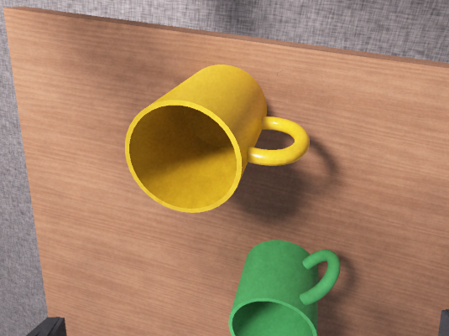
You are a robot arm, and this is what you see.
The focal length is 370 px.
**Question:** Which is further into the scene, the surface at [217, 119] or the mug located at [197, 147]?
**Answer:** the mug located at [197, 147]

**Question:** Which is further into the scene, the surface at [338, 96] or the surface at [206, 288]?
**Answer:** the surface at [206, 288]

**Question:** Which is further into the scene, the surface at [43, 193] or the surface at [426, 53]?
**Answer:** the surface at [426, 53]

**Question:** Which is further into the scene, the surface at [179, 123] or the surface at [232, 240]?
**Answer:** the surface at [232, 240]

**Question:** Give an estimate of the distance between the mug located at [197, 147] and the surface at [232, 240]. Use millimeters. Roughly is fine.
**Answer:** 113 mm

